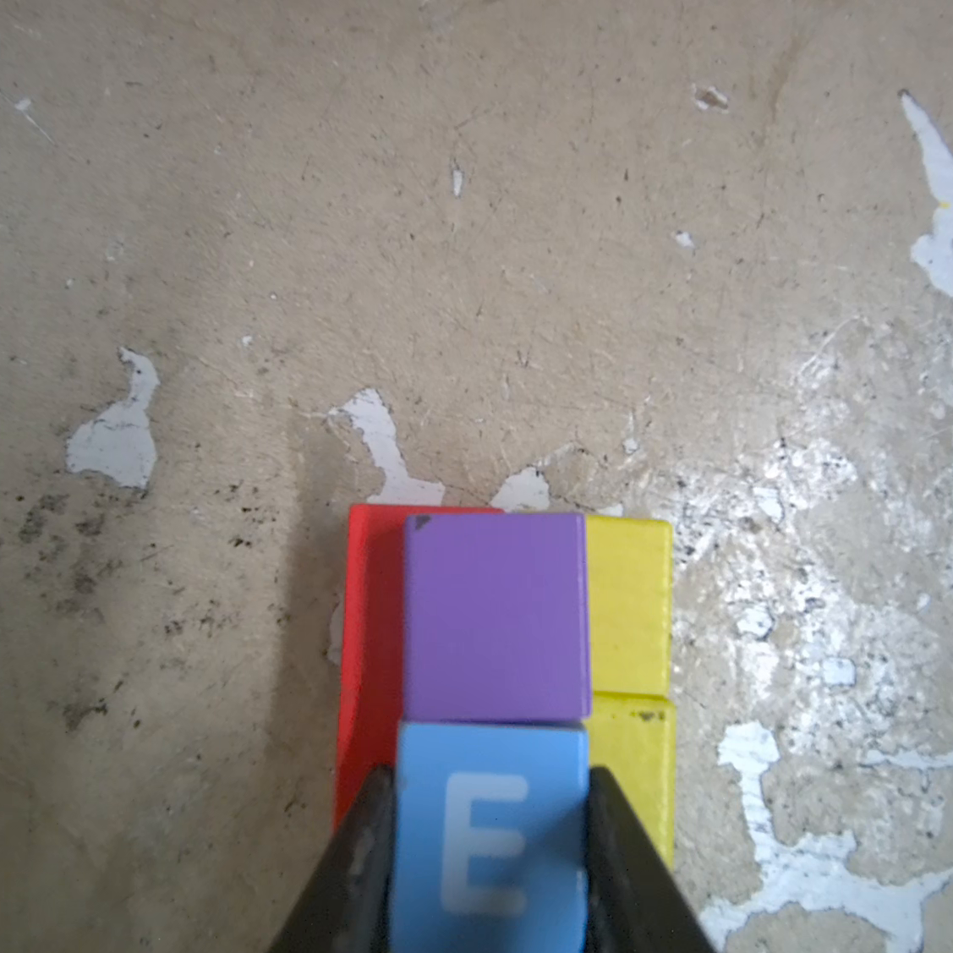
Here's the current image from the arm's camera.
Direction to move the gripper sideways, toward the yellow block at (629,544): right.
The gripper is, relative to the red block at (369,660) in this image, on the right.
